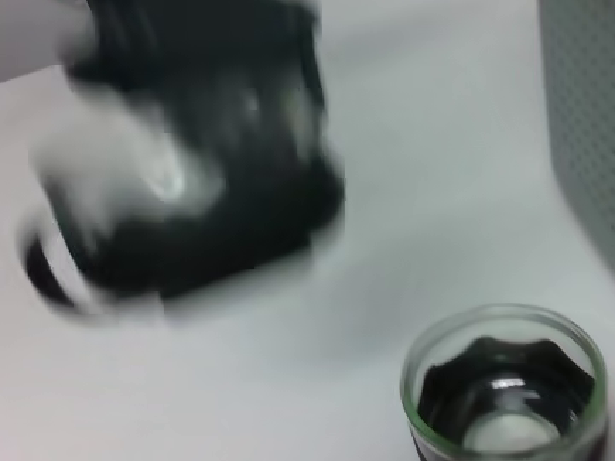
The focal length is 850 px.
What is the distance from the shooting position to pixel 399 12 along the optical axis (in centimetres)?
65.3

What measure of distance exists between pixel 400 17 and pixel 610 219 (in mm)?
322

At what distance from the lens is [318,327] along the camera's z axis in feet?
1.395

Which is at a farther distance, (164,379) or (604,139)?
(164,379)

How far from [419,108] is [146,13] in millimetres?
310

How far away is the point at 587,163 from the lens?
38.4cm

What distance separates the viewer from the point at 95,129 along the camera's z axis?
635 millimetres

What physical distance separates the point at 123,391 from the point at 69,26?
0.463 meters

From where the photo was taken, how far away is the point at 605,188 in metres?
0.367

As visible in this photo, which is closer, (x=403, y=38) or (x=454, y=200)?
(x=454, y=200)

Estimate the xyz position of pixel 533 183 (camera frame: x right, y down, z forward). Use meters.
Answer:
(0.124, -0.026, 0.466)

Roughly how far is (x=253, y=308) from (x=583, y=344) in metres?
0.185

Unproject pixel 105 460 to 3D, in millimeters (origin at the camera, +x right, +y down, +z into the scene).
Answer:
(-92, 105, 397)

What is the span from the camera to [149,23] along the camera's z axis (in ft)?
0.865

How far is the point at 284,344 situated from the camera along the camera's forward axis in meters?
0.423

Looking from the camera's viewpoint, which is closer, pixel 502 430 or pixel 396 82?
pixel 502 430

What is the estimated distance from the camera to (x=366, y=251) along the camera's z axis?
1.504 feet
